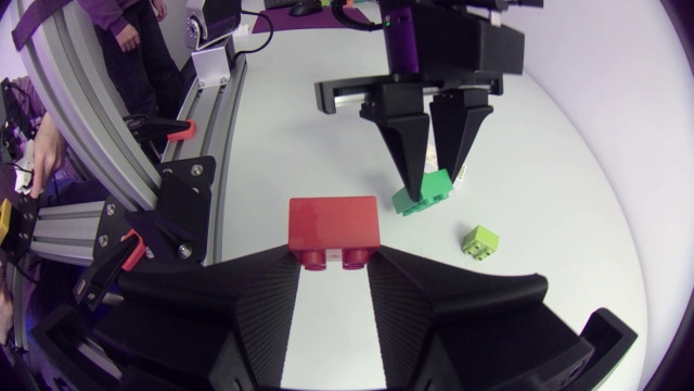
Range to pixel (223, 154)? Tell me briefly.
Approximately 10.9 inches.

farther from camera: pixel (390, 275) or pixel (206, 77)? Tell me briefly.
Pixel (206, 77), I'd say.

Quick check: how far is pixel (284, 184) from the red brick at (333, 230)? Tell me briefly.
Around 8.1 inches.

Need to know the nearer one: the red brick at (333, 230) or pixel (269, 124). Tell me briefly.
The red brick at (333, 230) is in front.

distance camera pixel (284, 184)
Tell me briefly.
Approximately 11.2 inches.

